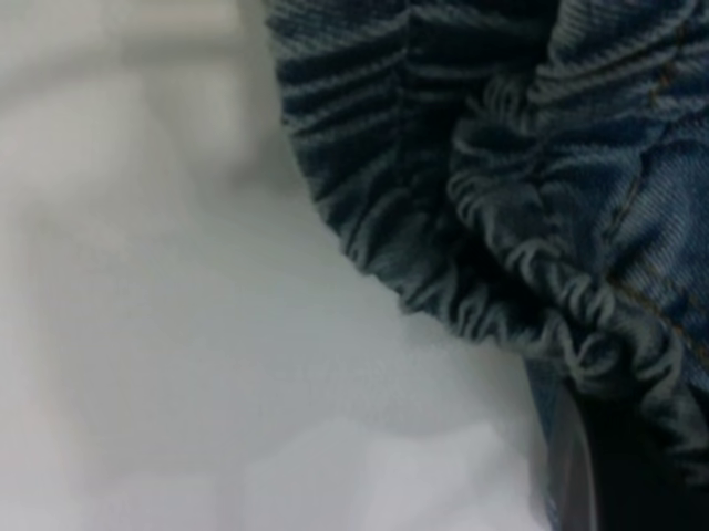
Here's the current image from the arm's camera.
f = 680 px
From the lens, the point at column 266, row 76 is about 14 cm away.
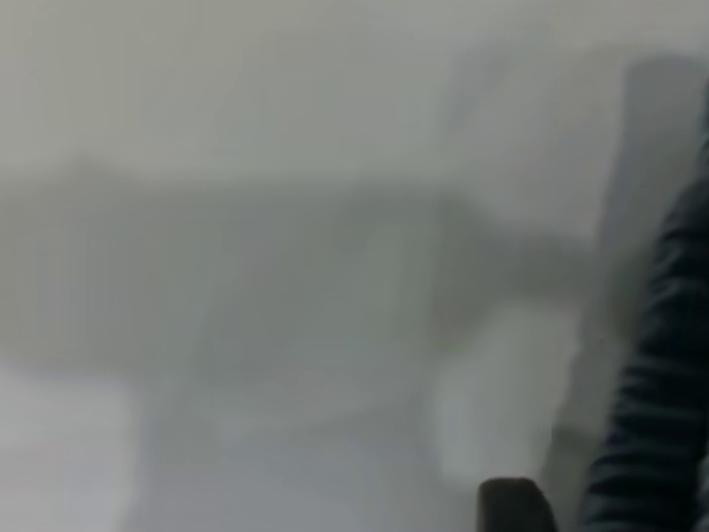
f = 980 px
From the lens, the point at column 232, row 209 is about 20 cm away.
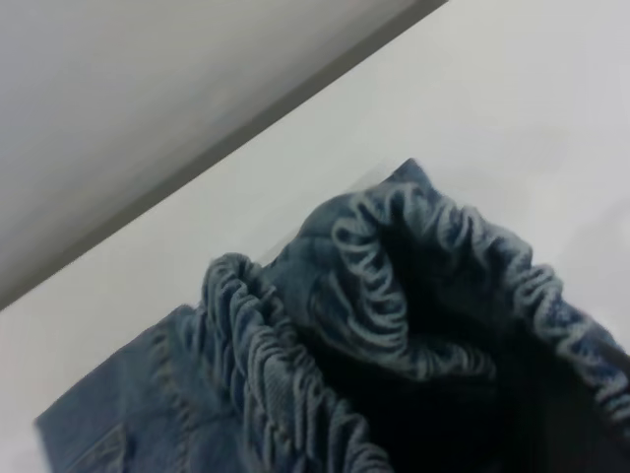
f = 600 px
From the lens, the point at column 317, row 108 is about 51 cm away.
